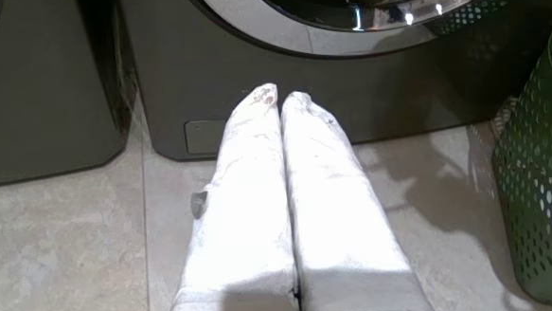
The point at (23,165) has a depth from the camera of 105 cm.
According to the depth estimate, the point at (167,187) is 111 cm from the camera.
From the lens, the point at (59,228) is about 107 cm away.
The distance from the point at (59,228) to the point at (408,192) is 62 cm.
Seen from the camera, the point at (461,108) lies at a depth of 113 cm.
